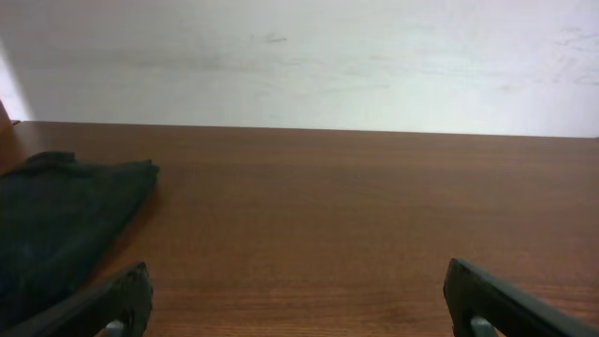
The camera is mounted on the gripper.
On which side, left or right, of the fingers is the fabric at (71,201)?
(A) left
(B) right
(A)

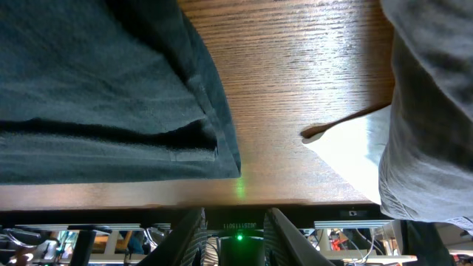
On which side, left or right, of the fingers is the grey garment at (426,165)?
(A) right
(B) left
(A)

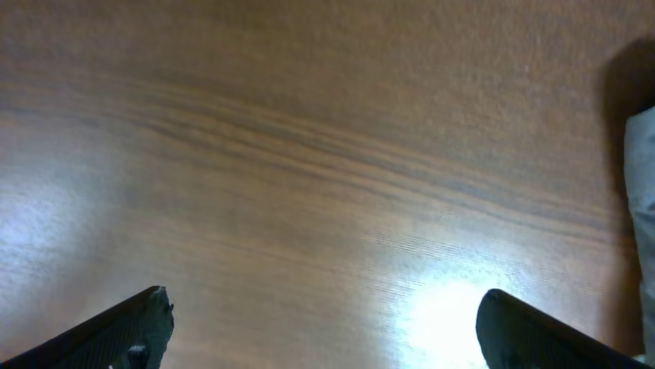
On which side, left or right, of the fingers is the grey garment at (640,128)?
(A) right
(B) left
(A)

